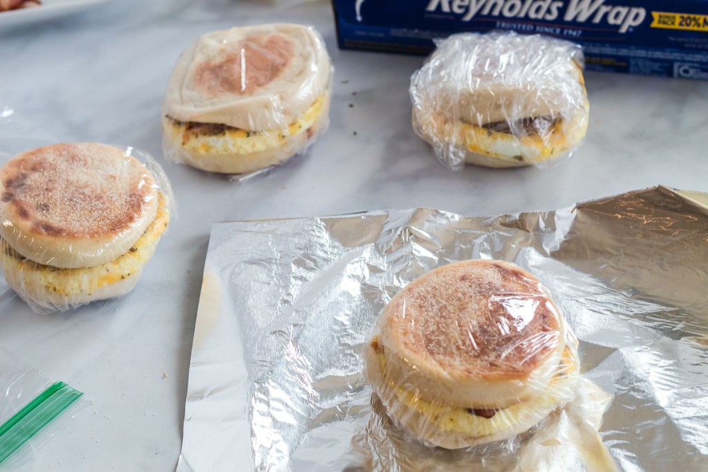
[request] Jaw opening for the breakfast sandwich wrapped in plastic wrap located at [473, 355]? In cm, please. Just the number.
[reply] 9.7
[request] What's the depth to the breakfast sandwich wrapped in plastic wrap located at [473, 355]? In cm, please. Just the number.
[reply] 46.2
